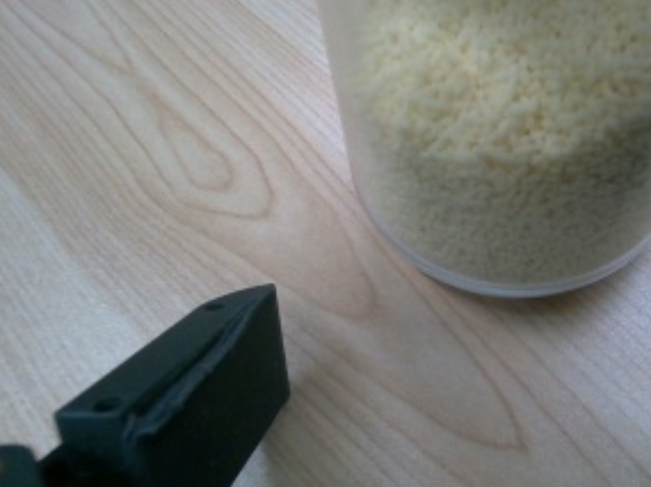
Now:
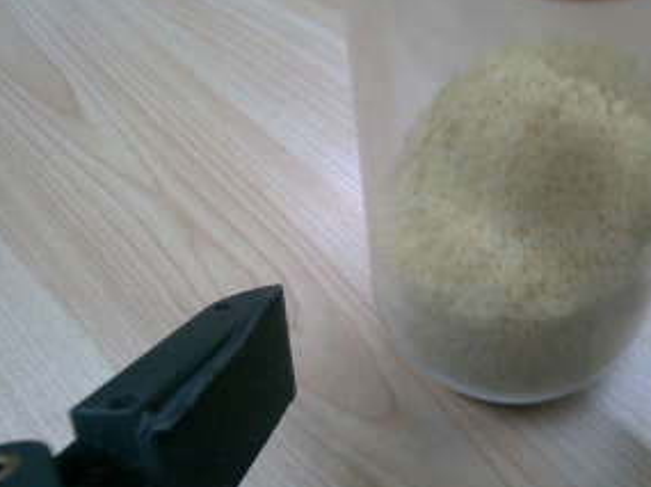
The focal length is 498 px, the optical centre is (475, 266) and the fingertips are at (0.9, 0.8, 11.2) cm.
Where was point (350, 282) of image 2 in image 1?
[333, 169]
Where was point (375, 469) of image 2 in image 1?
[349, 369]
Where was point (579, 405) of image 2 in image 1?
[585, 305]
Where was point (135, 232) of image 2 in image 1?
[101, 111]
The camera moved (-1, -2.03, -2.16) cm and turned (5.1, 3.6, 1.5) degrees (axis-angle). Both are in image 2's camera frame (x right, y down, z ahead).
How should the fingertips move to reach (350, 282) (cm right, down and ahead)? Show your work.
Match in image 1: (333, 169)
Lens distortion: small
Without the rotation = (333, 169) rotated by (-5.1, -3.6, -1.5) degrees = (299, 217)
Disparity in y = 217 − 282 = -65 px
Pixels from centre = 217 − 266 = -49 px
Depth = (focal length × move down − pixels from centre × move ahead) ÷ disparity = (498 × (-2.03) − (-49) × (-2.16)) ÷ (-65) = (-1010.94 − 105.84) ÷ (-65) = -1116.78 ÷ (-65) = 17.2 cm
Right of the camera = (x − centre x) × depth ÷ focal length = (350 − 475) × 17.2 ÷ 498 = -4.3 cm
Down from the camera = (y − centre y) × depth ÷ focal length = (282 − 266) × 17.2 ÷ 498 = 0.6 cm
Offset = (right, down, depth) − fingertips = (-4.3, 0.6, 17.2) − (0.9, 0.8, 11.2) = (-5.2, -0.2, 6.0) cm
Would closing now pinch that exact spot? no
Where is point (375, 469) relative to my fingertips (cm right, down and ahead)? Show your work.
Match in image 1: (349, 369)
Lens distortion: small
Without the rotation = (349, 369) rotated by (-5.1, -3.6, -1.5) degrees = (315, 422)
Disparity in x = 315 − 375 = -60 px
Pixels from centre = 315 − 475 = -160 px
Depth = (focal length × move right − pixels from centre × move ahead) ÷ disparity = (498 × (-1) − (-160) × (-2.16)) ÷ (-60) = (-498 − 345.6) ÷ (-60) = -843.6 ÷ (-60) = 14.1 cm
Right of the camera = (x − centre x) × depth ÷ focal length = (375 − 475) × 14.1 ÷ 498 = -2.8 cm
Down from the camera = (y − centre y) × depth ÷ focal length = (469 − 266) × 14.1 ÷ 498 = 5.7 cm
Offset = (right, down, depth) − fingertips = (-2.8, 5.7, 14.1) − (0.9, 0.8, 11.2) = (-3.7, 4.9, 2.9) cm
Would closing now pinch that exact spot? no
